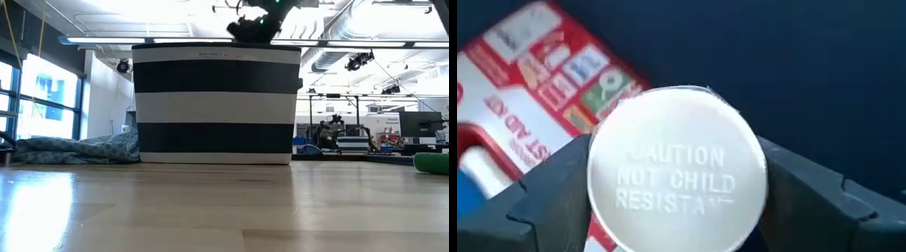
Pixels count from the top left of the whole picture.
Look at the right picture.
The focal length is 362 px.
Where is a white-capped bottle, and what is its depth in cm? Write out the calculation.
Pixel: (677, 177)
Opposite edges: (588, 178), (767, 178)
Size in the image = 767 - 588 = 179 px
True size ~ 4.5 cm
Distance = focal length * true size / size in the image = 362 * 4.5 / 179 = 9.1 cm
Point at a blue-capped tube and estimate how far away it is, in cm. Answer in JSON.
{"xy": [458, 191], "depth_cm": 27.2}
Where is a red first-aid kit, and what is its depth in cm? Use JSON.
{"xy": [518, 92], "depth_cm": 31.2}
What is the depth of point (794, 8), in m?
0.191
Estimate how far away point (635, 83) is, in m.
0.316
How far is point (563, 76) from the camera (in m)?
0.319
